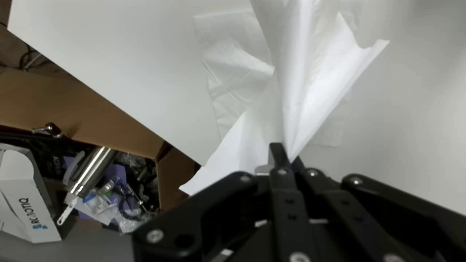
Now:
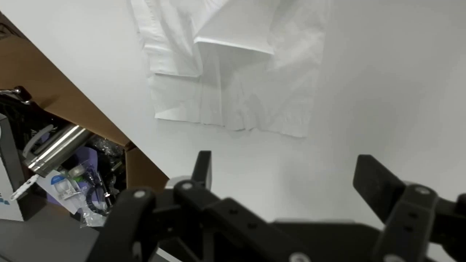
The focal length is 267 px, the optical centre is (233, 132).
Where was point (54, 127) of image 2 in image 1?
[85, 153]
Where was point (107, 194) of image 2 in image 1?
[140, 201]
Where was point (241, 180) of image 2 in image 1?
hidden
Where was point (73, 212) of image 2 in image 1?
[107, 223]
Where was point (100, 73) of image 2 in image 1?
[173, 119]
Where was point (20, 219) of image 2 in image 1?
[58, 239]
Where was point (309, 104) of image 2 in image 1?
[342, 124]
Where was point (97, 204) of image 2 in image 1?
[130, 212]
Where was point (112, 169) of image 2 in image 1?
[138, 179]
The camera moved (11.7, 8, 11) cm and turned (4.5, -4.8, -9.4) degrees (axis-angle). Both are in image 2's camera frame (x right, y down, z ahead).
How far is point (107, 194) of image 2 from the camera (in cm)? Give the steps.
Same point in image 1: (140, 201)
Lens distortion: small
Corrected for the turn = (140, 201) rotated by (-4.5, 4.8, 9.4) degrees = (151, 207)
Disparity in x = 151 - 107 = 44 px
Pixels from centre = 151 - 233 = -82 px
Depth = (focal length * move right - pixels from centre * move ahead) / disparity = (267 * 11.7 - (-82) * 11) / 44 = (3123.9 - (-902)) / 44 = 4025.9 / 44 = 91.5 cm
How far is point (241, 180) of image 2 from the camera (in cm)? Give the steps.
Same point in image 1: hidden, so can't triangulate
Estimated depth: about 37.8 cm
